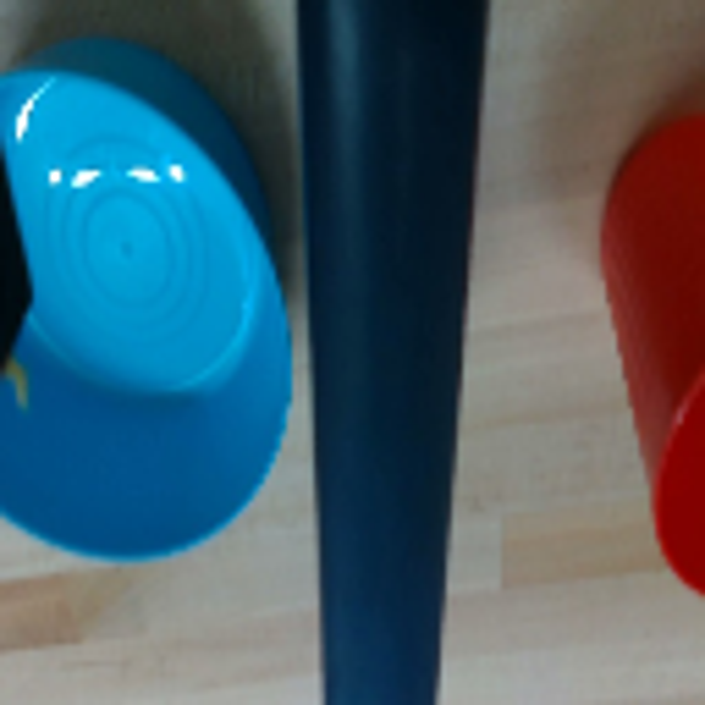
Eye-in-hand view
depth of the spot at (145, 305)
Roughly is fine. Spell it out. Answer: Nine inches.
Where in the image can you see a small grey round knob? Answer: No small grey round knob in this image.
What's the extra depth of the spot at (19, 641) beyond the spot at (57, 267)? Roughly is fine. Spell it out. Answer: Three inches.
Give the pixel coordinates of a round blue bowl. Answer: (134, 289)
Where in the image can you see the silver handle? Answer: No silver handle in view.
